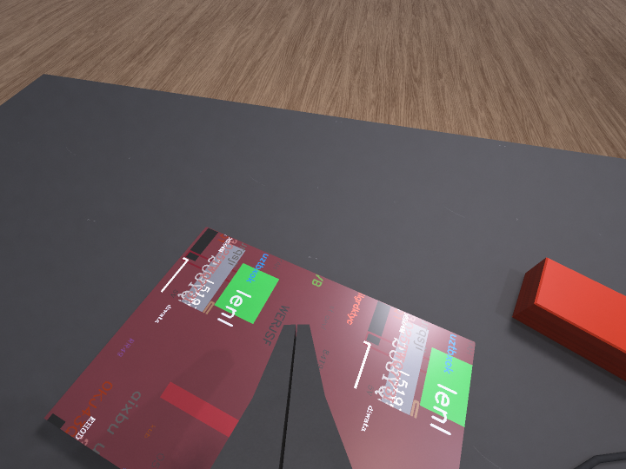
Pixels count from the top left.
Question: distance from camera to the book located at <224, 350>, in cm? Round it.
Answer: 22 centimetres.

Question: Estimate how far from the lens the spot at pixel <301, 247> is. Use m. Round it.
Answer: 0.29 metres.

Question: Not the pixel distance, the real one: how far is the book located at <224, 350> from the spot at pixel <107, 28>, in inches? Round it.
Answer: 111 inches.

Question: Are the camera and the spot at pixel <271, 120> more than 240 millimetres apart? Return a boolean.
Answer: True

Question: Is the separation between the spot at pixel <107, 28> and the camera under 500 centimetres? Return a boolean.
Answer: True

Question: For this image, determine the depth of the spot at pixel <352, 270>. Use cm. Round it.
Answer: 28 centimetres.

